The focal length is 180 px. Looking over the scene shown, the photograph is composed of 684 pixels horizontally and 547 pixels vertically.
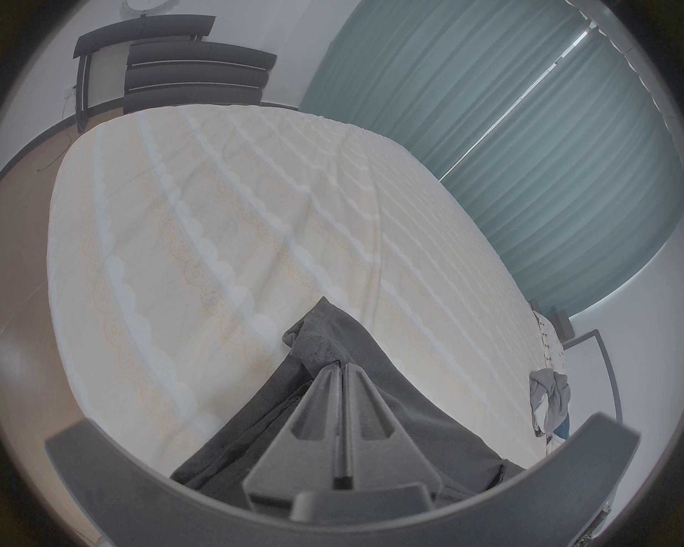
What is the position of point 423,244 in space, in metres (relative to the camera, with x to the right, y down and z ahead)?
(0.166, -0.060, 0.353)

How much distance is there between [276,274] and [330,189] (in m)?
0.181

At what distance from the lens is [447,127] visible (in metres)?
1.082

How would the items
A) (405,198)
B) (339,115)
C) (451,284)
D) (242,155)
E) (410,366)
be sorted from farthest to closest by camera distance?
(339,115) > (405,198) > (451,284) > (242,155) > (410,366)

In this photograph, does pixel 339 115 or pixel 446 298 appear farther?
pixel 339 115

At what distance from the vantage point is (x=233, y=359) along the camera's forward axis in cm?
11.2

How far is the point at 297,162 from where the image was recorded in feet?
0.925

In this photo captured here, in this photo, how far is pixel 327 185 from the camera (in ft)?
0.917

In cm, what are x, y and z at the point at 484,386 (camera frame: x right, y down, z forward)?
(25.0, 19.7, 24.1)

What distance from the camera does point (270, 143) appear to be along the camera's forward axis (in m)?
0.272

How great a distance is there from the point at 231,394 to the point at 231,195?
194 mm

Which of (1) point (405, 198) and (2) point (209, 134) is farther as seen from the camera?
(1) point (405, 198)

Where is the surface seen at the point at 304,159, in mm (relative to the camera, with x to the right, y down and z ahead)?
(-67, -207, 298)

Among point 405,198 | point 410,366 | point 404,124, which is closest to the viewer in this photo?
point 410,366

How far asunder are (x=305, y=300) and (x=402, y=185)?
475mm

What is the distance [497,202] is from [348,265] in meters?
1.591

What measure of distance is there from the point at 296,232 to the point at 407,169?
0.674 metres

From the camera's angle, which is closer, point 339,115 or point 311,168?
point 311,168

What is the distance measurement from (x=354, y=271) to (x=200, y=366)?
17.3cm

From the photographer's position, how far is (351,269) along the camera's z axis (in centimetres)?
21.3

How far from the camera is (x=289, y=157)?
0.278 meters

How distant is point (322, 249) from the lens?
0.206 meters

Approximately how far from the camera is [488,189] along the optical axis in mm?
1111
